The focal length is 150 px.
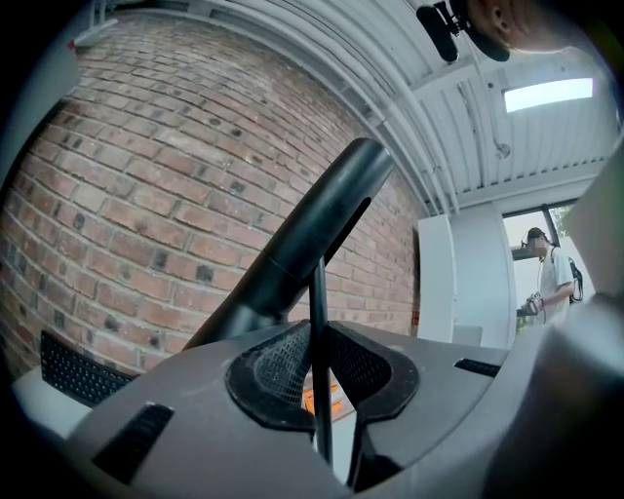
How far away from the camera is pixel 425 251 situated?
103.0 cm

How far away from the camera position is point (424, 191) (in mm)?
1539

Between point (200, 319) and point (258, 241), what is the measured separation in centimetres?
23.7

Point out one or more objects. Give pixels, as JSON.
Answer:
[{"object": "thin black stem", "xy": [319, 381]}]

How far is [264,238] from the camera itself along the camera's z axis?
1.270ft

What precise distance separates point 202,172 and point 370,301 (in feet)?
2.604

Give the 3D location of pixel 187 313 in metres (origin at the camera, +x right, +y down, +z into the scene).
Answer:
(-0.277, 0.139, 0.247)

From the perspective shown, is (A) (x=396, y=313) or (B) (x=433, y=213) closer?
(A) (x=396, y=313)

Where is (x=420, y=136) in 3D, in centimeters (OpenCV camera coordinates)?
(95.0, -101.5, 96.0)

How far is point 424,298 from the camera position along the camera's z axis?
0.928 m

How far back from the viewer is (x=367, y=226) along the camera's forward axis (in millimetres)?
708

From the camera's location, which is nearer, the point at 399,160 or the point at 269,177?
the point at 269,177

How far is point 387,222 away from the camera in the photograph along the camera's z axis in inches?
34.35

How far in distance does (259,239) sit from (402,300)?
97.2 cm

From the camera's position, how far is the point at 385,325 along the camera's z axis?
72.2 cm

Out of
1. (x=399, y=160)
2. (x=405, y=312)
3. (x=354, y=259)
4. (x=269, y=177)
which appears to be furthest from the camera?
(x=399, y=160)

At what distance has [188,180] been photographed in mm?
273

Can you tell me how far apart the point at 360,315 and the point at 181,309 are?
618 mm
